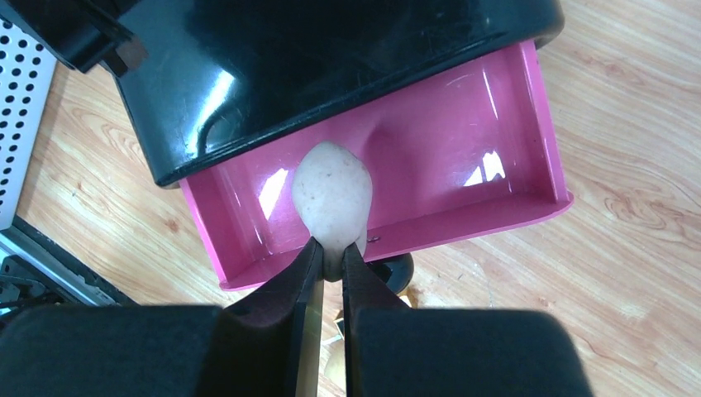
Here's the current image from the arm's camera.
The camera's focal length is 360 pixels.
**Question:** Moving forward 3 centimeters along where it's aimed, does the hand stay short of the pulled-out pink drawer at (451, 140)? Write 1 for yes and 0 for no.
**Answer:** 1

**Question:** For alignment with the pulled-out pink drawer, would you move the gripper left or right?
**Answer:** Right.

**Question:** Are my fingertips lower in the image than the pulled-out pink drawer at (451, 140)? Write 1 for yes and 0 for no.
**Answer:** 1.

